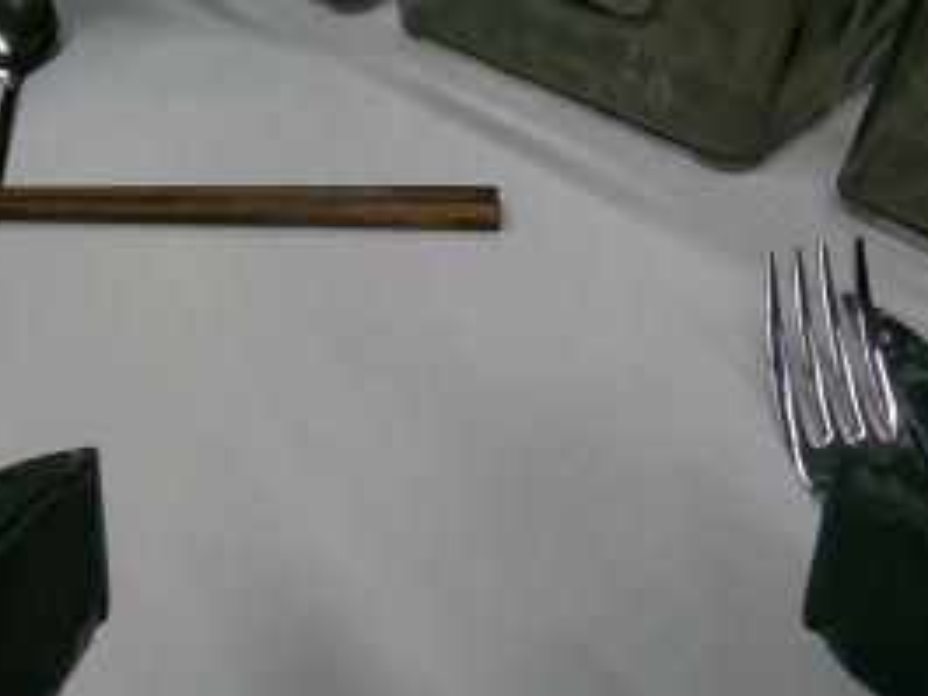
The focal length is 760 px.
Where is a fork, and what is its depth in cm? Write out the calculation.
Pixel: (838, 410)
Endpoints: (771, 382), (879, 353)
Size in the image = sqrt((879 - 771)^2 + (382 - 353)^2) = 112 px
Physical size: about 2.4 cm
Depth = focal length * physical size / size in the image = 760 * 2.4 / 112 = 16.3 cm
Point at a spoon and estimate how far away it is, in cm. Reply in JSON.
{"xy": [8, 43], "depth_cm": 30.7}
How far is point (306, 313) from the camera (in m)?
0.196
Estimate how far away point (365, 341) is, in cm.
18.7
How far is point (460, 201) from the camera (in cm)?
20.7
